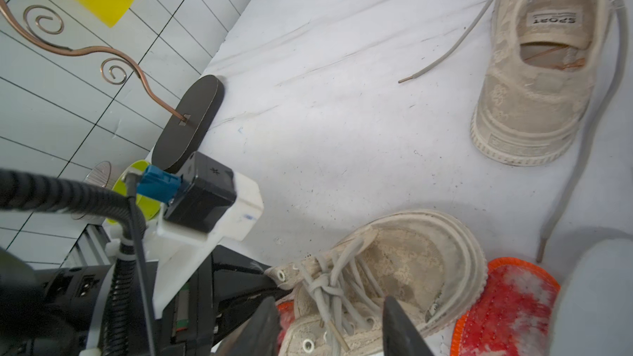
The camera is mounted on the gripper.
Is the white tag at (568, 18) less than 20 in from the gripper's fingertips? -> Yes.
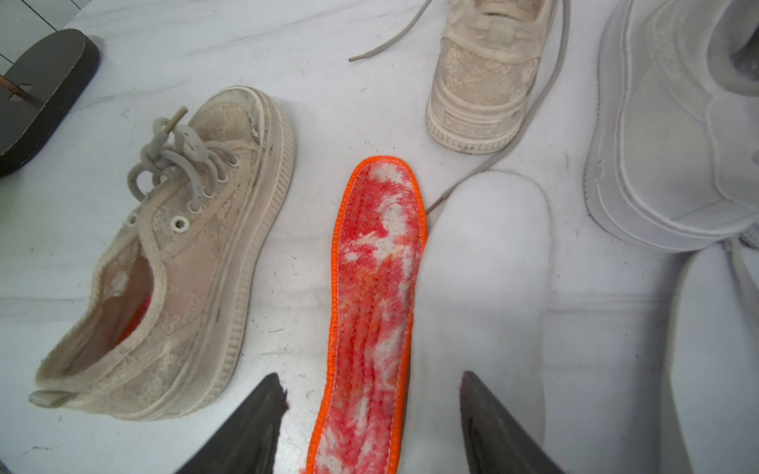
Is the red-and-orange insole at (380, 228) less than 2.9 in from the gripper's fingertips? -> No.
